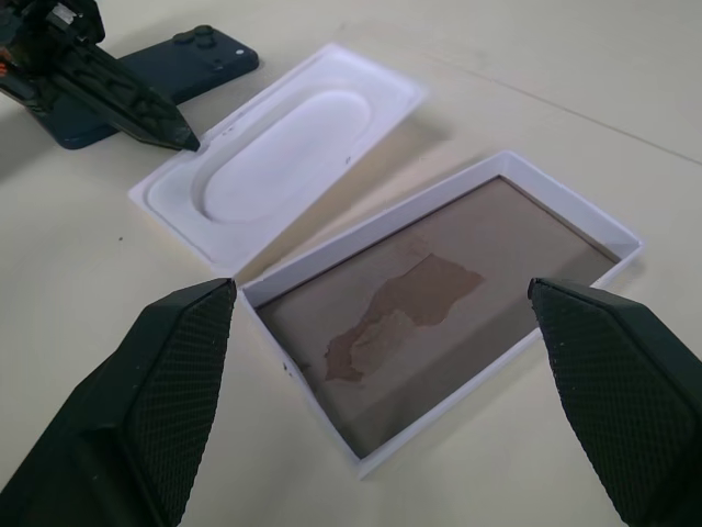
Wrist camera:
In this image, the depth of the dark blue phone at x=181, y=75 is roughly thirty-two centimetres.
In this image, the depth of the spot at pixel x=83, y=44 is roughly twenty-four centimetres.
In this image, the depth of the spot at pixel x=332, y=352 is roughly nineteen centimetres.
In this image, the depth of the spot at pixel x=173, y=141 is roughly twenty-six centimetres.
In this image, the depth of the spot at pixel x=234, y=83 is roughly thirty-two centimetres.
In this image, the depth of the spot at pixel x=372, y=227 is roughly twenty-two centimetres.
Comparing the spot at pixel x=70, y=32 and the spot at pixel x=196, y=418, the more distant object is the spot at pixel x=70, y=32.
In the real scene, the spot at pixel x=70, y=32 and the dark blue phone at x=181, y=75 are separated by nine centimetres, point to point.
